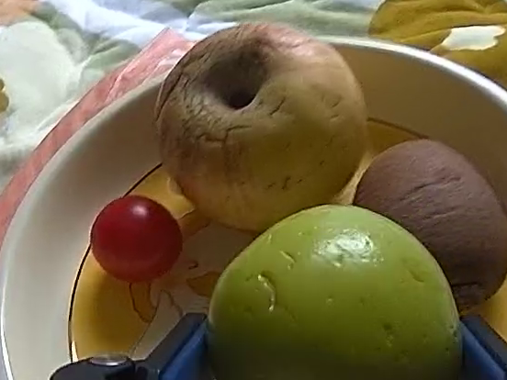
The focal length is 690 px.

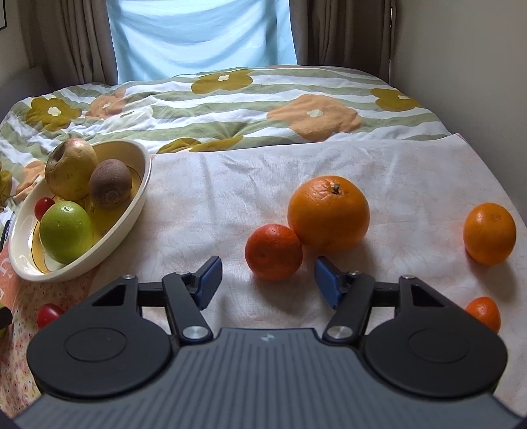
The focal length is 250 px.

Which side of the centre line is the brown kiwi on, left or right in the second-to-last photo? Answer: right
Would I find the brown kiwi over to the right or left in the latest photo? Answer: left
